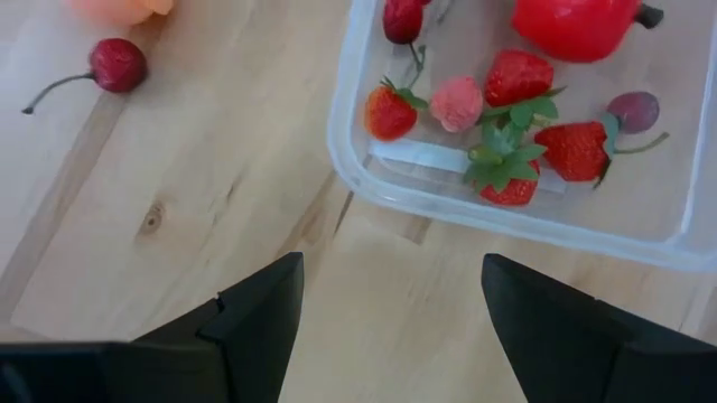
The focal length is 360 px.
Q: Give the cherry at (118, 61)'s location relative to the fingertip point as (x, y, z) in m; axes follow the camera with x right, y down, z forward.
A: (-0.120, -0.084, 0.053)
